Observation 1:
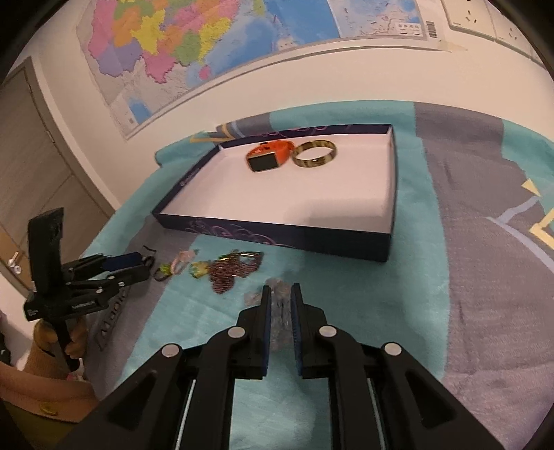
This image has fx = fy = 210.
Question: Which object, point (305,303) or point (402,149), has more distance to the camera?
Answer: Point (402,149) lies farther out.

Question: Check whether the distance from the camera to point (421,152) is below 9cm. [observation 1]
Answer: No

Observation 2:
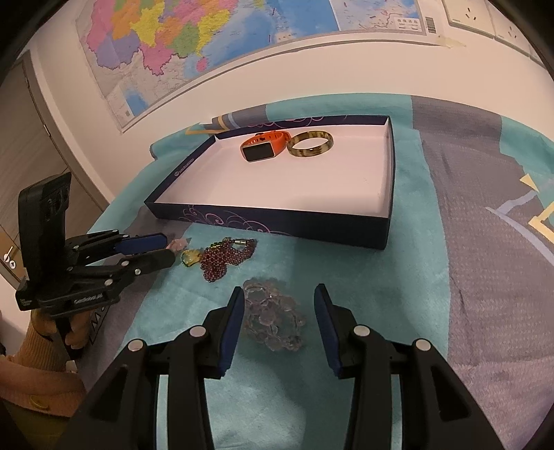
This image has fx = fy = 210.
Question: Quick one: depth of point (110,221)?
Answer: Its depth is about 35.3cm.

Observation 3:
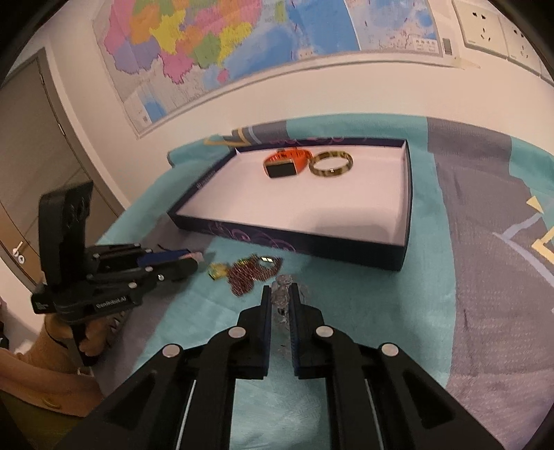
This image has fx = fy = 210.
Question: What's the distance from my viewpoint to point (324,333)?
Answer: Depth: 7.2cm.

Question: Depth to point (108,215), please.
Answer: Somewhere near 111.1cm.

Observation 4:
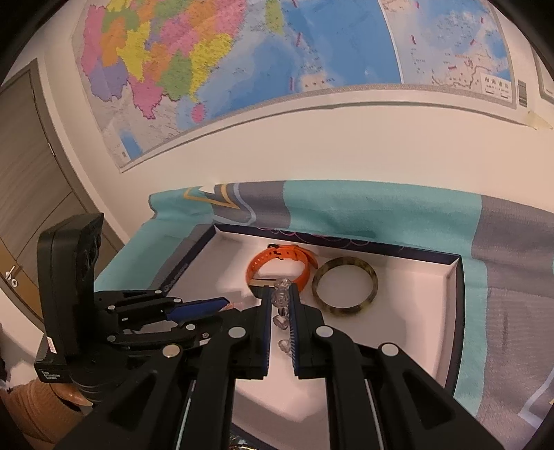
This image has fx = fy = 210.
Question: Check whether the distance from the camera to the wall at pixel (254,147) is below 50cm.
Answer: Yes

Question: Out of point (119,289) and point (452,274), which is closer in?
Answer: Should be point (452,274).

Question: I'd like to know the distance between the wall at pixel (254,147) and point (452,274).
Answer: Best guess: 28.4cm.

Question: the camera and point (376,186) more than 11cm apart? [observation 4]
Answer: Yes

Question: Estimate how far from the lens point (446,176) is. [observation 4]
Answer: It's 17.2cm away.

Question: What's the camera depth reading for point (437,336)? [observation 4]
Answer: 12.3cm from the camera.

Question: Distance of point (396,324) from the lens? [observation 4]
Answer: I'd say 14.7cm.

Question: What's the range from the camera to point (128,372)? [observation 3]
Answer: 15.0cm.

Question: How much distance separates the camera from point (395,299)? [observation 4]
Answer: Estimated at 16.2cm.

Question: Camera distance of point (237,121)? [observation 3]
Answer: Estimated at 42.2cm.

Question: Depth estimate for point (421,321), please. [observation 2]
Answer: Around 9.9cm.

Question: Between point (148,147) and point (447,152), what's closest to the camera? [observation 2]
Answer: Point (447,152), it seems.

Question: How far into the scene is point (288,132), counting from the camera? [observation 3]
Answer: I'd estimate 36.8cm.

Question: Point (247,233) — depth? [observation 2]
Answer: It's 19.4cm away.

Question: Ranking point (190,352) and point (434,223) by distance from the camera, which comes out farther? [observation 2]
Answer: It's point (434,223).

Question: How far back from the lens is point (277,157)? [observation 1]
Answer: It's about 26.5cm away.

